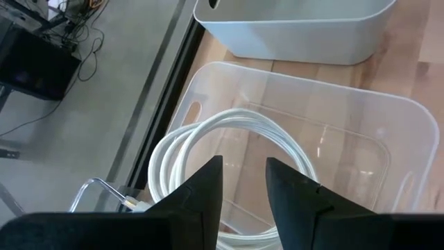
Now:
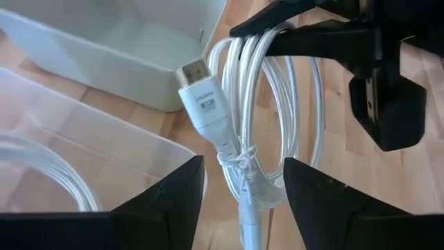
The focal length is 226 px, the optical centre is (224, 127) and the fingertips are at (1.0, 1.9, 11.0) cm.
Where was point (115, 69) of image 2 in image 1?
[299, 37]
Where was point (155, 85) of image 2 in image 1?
[340, 39]
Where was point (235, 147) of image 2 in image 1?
out of view
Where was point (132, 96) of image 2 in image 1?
[313, 59]
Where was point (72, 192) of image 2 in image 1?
[285, 149]
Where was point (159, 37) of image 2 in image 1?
out of view
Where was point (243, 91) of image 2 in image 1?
out of view
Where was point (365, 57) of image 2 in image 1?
out of view
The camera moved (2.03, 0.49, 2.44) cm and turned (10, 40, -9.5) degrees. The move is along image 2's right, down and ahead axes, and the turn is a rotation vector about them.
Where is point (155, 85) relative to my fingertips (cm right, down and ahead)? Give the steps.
Same point in image 1: (340, 39)
Lens distortion: small, but the shift is too small to rely on once the turn is undone
Depth: about 20.7 cm
Right of the camera = (x - centre x) * depth / focal length = (155 - 224) * 20.7 / 226 = -6.3 cm
Down from the camera = (y - centre y) * depth / focal length = (85 - 127) * 20.7 / 226 = -3.8 cm
From the fingertips = (right, down, depth) - fingertips = (-6.3, -3.8, 20.7) - (1.0, 1.9, 11.0) = (-7.3, -5.7, 9.7) cm
Would closing now pinch that exact spot? no
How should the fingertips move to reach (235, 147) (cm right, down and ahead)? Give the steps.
Same point in image 1: out of view, so can't triangulate
Depth: about 12.0 cm
Right of the camera = (x - centre x) * depth / focal length = (235 - 224) * 12.0 / 226 = 0.6 cm
Down from the camera = (y - centre y) * depth / focal length = (147 - 127) * 12.0 / 226 = 1.1 cm
From the fingertips = (right, down, depth) - fingertips = (0.6, 1.1, 12.0) - (1.0, 1.9, 11.0) = (-0.4, -0.8, 1.0) cm
Would closing now pinch that exact spot? maybe
